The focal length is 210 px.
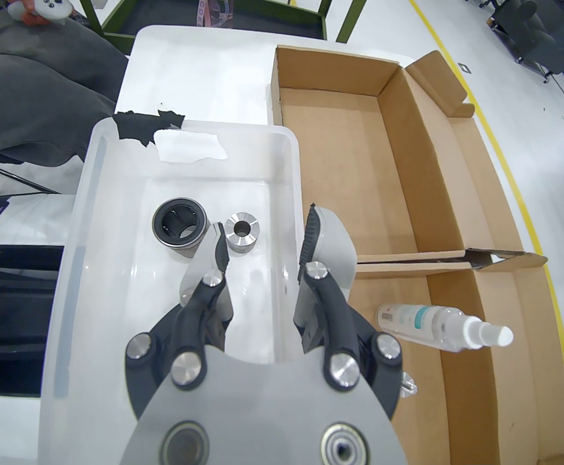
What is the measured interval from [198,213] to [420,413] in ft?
1.178

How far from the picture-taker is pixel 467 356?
9.17 inches

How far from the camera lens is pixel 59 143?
1.331 ft

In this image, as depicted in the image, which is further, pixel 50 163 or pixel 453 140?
pixel 50 163

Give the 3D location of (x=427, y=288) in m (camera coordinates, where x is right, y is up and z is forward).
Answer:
(0.215, -0.093, 0.291)

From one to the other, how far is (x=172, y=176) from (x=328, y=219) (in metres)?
0.249

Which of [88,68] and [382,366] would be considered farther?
[88,68]

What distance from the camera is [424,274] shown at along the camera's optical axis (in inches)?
10.53

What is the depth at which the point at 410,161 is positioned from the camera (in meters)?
0.321

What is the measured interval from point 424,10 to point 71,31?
301.5 centimetres

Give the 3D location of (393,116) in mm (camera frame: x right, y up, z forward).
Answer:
(201, 186, 353)

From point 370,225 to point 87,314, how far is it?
34.0 cm

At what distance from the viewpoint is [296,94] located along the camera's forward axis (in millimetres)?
363

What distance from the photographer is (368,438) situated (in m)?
0.044

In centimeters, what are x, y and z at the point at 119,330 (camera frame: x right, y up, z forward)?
(-17.4, -11.9, 22.3)

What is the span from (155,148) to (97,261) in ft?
0.424

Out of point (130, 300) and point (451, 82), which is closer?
point (130, 300)

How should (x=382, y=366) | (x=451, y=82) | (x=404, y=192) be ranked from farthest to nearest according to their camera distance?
(x=451, y=82)
(x=404, y=192)
(x=382, y=366)

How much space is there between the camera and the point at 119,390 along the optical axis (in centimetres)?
20.9

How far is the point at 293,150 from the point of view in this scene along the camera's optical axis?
0.214 meters

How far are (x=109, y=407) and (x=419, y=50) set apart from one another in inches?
98.59

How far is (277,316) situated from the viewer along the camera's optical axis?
0.253m

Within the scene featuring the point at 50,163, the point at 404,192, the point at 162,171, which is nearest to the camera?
the point at 162,171
